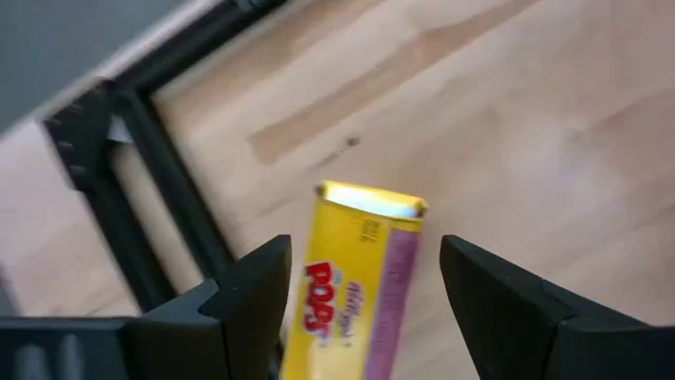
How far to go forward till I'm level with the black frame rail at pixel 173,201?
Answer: Something like 12.8 centimetres.
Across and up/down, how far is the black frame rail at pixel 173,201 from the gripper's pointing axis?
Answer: It's 12.9 centimetres to the left and 3.3 centimetres down in the gripper's frame.
